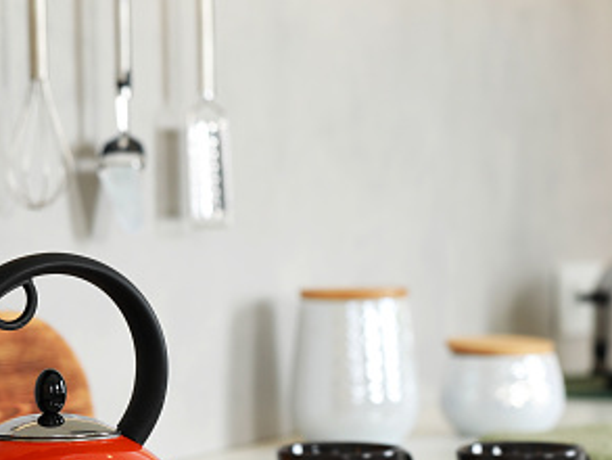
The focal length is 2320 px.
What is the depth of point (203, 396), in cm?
241.2
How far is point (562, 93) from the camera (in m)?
3.23
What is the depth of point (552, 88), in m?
3.19
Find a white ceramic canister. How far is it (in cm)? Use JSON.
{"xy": [354, 366], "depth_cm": 243.3}
